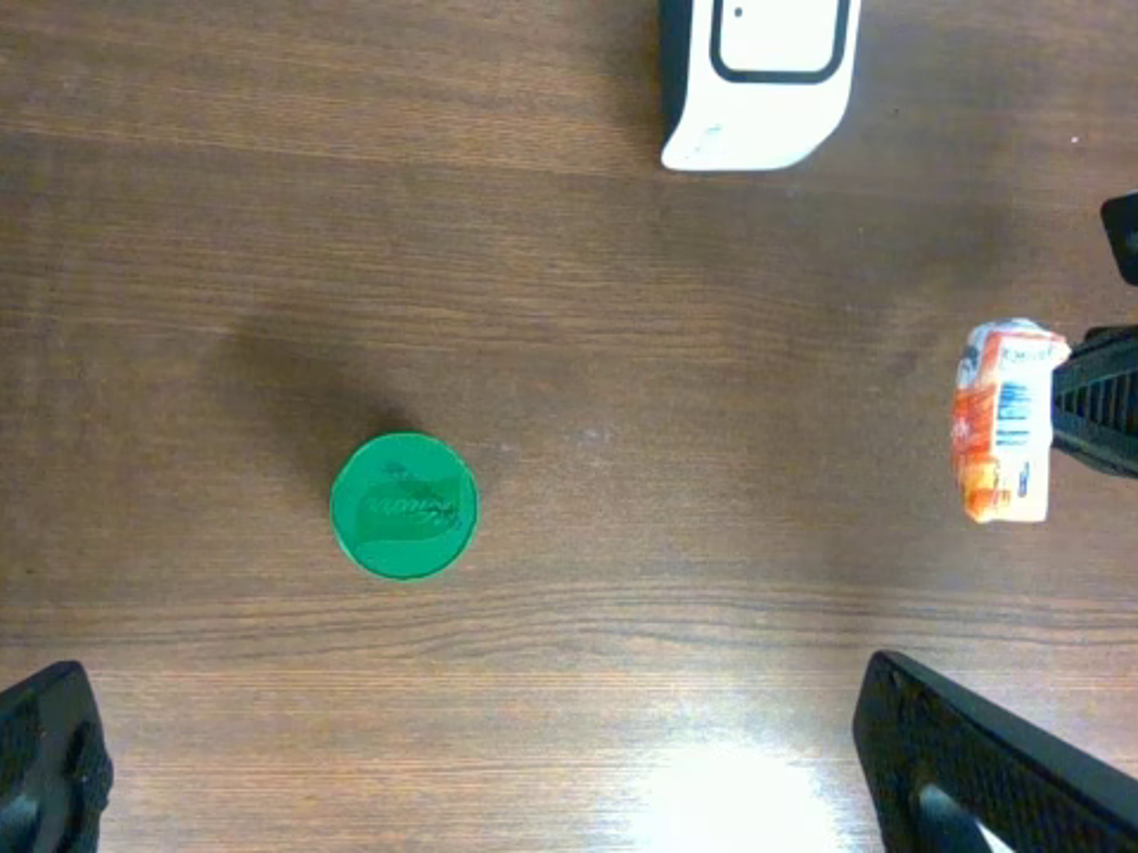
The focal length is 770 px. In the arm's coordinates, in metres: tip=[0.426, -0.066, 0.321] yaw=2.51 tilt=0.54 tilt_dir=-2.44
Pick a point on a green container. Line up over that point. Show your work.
Green container: pixel (404, 501)
Going straight down, the gripper lands at: (403, 540)
Gap right in the image ≈ 0.000 m
Gap up in the image ≈ 0.017 m
Image right, in the arm's axes = (cos(yaw), sin(yaw)) = (cos(2.51), sin(2.51)) = (-0.807, 0.590)
Image up, in the arm's axes = (-sin(yaw), cos(yaw)) = (-0.590, -0.807)
Move = gap right × image right + gap up × image up = 0.000 × (-0.807, 0.590) + 0.017 × (-0.590, -0.807) = (-0.010, -0.014) m
Target = tip + move = (0.426, -0.066) + (-0.010, -0.014) = (0.416, -0.080) m
Length of the move = √((-0.010)² + (-0.014)²) = 0.017 m
Already lined up (within 0.02 m)? 0.017 < 0.02, so yes
